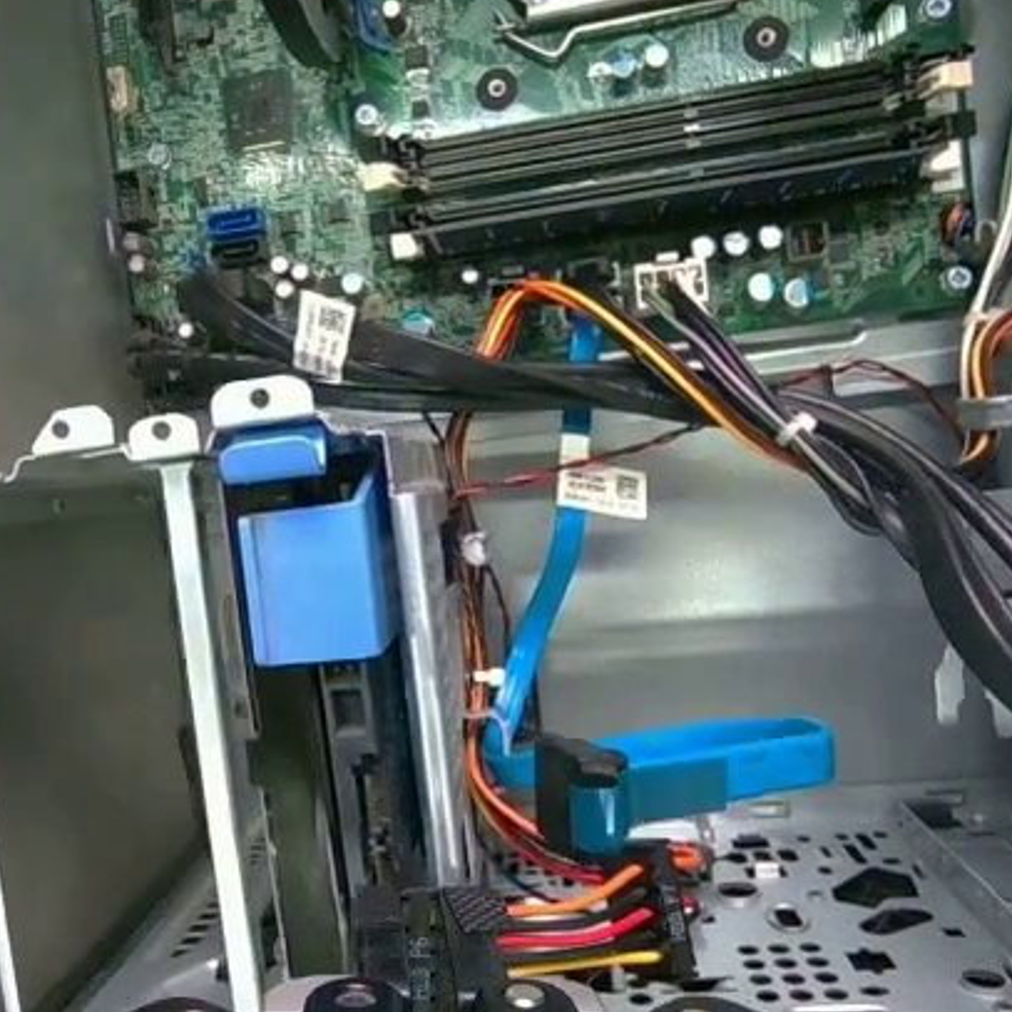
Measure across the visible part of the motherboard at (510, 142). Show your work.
Real size ≈ 24.3 cm
Edges: (113, 142), (966, 142)
Size in pixels = 966 - 113 = 853 px
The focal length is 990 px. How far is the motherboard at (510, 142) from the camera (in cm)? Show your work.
Depth = focal length · real size / size in pixels = 990 · 24.3 / 853 = 28.2 cm
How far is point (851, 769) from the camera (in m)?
0.308
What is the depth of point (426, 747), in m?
0.176
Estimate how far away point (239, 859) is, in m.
0.178
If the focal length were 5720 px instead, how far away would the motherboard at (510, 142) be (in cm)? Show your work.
Depth = focal length · real size / size in pixels = 5720 · 24.3 / 853 = 162.9 cm
